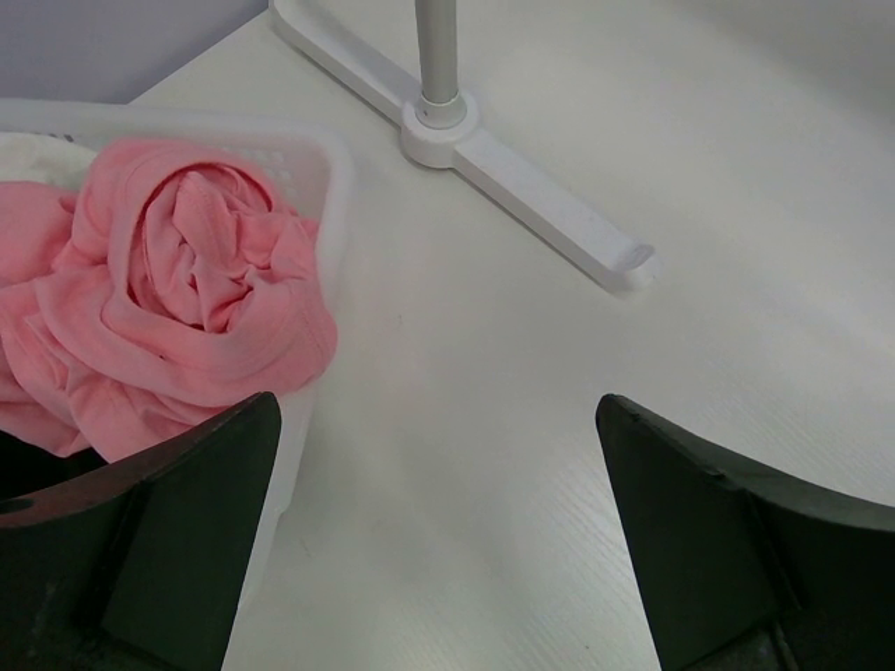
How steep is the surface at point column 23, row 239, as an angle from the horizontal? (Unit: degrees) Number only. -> 33
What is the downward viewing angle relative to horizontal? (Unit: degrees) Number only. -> 70
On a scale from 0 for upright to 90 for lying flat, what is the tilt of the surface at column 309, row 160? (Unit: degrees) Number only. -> 37
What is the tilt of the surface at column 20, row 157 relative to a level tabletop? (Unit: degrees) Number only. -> 18
